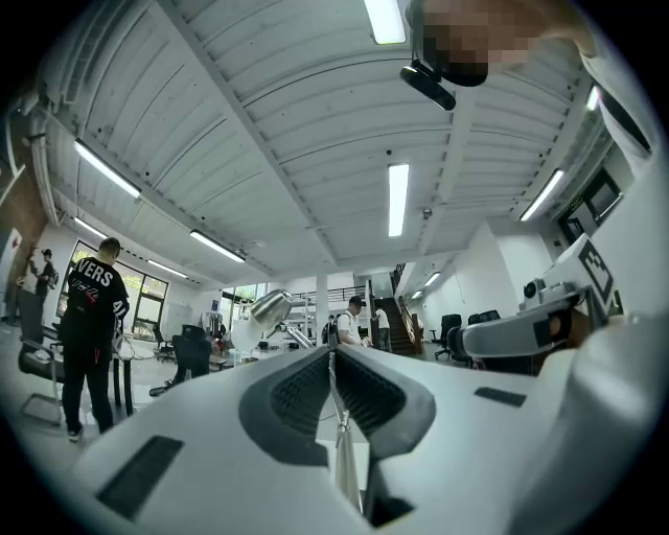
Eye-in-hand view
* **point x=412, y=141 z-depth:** 1.4 metres
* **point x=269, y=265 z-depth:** 4.0 metres
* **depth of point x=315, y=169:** 1.7 metres
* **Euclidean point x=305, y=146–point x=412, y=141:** 1.2 metres
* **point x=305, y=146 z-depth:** 1.4 metres
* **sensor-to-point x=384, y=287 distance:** 5.4 metres
